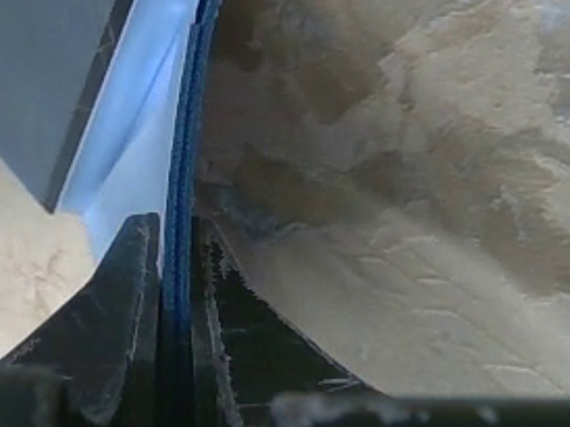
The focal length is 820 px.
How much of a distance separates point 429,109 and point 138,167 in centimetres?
5.8

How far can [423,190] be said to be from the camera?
0.501ft

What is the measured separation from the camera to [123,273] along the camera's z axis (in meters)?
0.110

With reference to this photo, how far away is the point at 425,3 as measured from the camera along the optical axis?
0.441 ft

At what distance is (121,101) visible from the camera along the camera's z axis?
0.156m

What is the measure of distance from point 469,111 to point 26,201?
13.8cm

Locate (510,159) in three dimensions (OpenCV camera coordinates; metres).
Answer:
(0.037, -0.009, 0.140)

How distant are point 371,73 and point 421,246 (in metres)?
0.035

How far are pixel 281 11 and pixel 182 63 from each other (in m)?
0.025

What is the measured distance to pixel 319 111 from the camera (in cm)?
15.7

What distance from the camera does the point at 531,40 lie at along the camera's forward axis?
12.8 cm

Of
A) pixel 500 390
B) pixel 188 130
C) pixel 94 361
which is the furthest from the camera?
pixel 188 130

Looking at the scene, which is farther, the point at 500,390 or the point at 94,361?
the point at 94,361

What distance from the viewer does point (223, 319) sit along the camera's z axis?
96 mm

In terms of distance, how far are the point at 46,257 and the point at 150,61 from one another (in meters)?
0.110

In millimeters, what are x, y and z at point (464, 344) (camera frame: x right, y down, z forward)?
(34, 25, 165)

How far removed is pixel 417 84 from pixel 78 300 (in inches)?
2.83

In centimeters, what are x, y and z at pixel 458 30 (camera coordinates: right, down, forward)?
(2.8, -3.0, 13.3)

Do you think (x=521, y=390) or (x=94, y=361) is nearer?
(x=521, y=390)

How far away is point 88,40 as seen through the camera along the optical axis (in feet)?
0.489

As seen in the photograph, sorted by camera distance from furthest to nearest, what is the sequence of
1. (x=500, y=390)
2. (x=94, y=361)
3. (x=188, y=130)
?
(x=188, y=130) > (x=94, y=361) > (x=500, y=390)

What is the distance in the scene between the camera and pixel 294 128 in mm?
162
